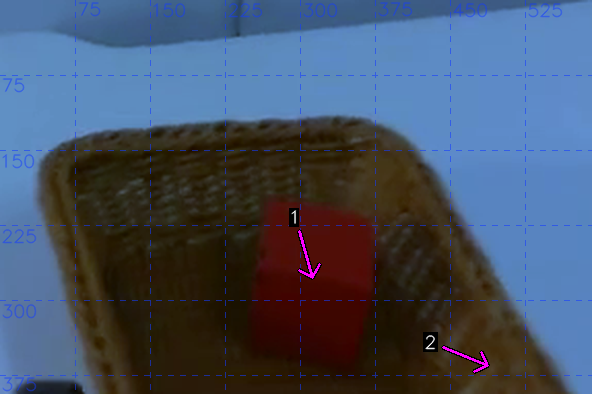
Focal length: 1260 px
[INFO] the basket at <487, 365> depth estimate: 0.537 m
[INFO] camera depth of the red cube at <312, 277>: 0.540 m
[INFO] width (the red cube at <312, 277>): 0.050 m
